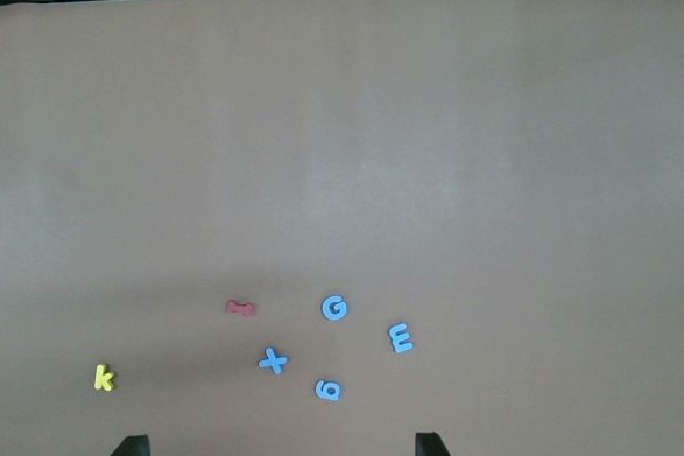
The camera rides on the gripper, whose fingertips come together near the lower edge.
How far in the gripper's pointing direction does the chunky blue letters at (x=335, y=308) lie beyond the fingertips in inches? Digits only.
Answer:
17.1
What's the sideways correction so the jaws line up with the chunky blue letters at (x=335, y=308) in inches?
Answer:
1.7 to the right
